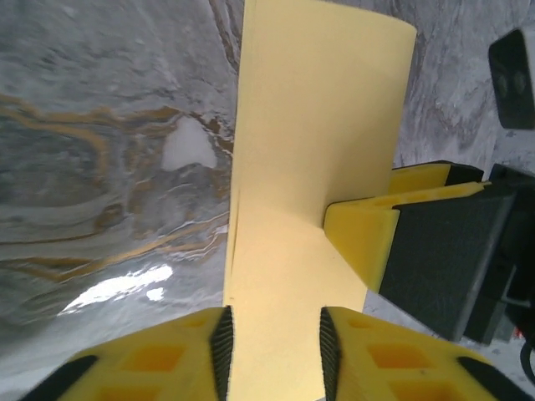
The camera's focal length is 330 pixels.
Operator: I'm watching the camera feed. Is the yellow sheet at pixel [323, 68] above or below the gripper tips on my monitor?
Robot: In the photo, the yellow sheet at pixel [323, 68] is above the gripper tips.
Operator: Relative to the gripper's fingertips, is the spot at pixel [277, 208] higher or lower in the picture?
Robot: In the picture, the spot at pixel [277, 208] appears higher than the gripper's fingertips.
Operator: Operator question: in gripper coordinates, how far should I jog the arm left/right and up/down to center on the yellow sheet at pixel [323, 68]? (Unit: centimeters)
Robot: Move 2.0 centimeters to the right and 6.2 centimeters up.
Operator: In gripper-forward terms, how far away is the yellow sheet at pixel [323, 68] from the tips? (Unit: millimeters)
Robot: 81 millimeters.
